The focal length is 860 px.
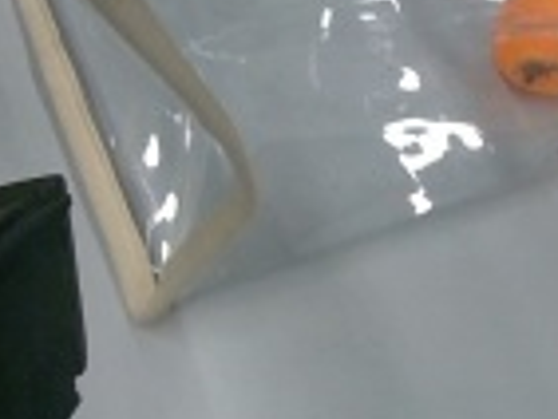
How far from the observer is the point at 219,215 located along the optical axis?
23.7 centimetres

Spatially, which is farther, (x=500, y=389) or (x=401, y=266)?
(x=401, y=266)

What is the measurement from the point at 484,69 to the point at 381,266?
0.096m

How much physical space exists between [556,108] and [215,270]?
141 millimetres

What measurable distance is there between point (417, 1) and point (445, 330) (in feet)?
0.465

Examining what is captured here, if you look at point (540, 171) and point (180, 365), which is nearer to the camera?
point (180, 365)

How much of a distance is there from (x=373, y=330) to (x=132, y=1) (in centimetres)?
15.1

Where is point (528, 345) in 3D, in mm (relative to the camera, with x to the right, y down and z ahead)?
(80, 44, 271)

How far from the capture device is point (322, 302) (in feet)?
0.919

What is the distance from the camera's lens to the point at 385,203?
29.8 centimetres

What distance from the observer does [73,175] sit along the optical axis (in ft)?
1.003

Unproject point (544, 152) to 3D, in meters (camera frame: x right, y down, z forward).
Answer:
(0.098, -0.021, 0.307)

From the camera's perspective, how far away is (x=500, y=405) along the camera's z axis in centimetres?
26.2

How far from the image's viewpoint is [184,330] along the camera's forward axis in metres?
0.277

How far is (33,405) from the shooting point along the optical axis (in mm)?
82

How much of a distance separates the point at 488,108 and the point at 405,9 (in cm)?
5.7

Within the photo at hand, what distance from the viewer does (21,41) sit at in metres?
0.335

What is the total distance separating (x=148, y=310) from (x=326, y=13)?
0.140 m

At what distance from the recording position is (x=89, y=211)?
0.981 ft

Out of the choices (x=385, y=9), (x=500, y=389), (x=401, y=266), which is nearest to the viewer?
(x=500, y=389)

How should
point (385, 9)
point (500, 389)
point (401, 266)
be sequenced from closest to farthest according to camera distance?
point (500, 389) < point (401, 266) < point (385, 9)

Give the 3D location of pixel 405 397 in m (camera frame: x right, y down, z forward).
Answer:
(0.040, 0.057, 0.265)
